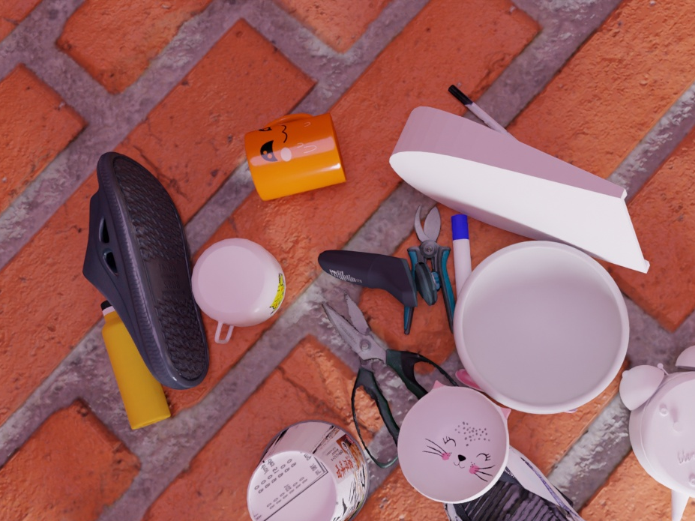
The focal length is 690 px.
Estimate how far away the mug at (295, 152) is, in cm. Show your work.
Endpoints: (248, 164), (337, 143)
Actual size: about 10.4 cm
Apparent size = sqrt((337 - 248)^2 + (164 - 143)^2) = 91 px
Depth = focal length * actual size / apparent size = 690 * 10.4 / 91 = 78.9 cm
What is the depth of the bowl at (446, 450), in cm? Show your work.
Endpoints: (453, 386), (453, 504)
Actual size: about 12.0 cm
Apparent size = 504 - 386 = 118 px
Depth = focal length * actual size / apparent size = 690 * 12.0 / 118 = 70.2 cm
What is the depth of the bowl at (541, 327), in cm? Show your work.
Endpoints: (453, 327), (628, 327)
Actual size: about 18.5 cm
Apparent size = 628 - 453 = 175 px
Depth = focal length * actual size / apparent size = 690 * 18.5 / 175 = 72.9 cm
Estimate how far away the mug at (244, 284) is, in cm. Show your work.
Endpoints: (220, 240), (260, 323)
Actual size: about 10.1 cm
Apparent size = sqrt((260 - 220)^2 + (323 - 240)^2) = 92 px
Depth = focal length * actual size / apparent size = 690 * 10.1 / 92 = 75.8 cm
